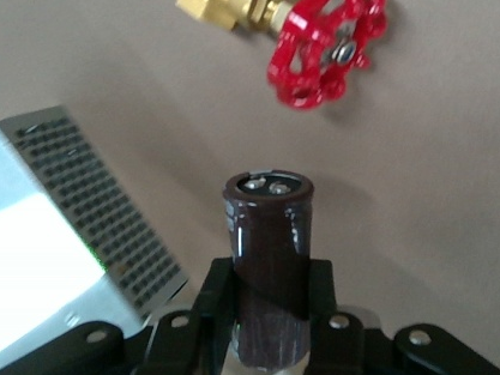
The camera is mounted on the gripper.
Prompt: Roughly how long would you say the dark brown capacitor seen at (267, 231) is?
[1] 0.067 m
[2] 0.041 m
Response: [1] 0.067 m

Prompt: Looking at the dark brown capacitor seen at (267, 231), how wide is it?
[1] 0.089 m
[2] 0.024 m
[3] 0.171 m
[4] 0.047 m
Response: [2] 0.024 m

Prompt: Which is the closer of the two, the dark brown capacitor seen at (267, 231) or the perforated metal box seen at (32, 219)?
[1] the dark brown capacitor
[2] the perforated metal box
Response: [1] the dark brown capacitor

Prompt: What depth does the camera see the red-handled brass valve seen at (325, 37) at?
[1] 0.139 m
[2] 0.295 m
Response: [1] 0.139 m

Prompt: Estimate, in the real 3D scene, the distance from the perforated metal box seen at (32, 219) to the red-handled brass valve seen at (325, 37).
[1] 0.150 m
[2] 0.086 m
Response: [1] 0.150 m

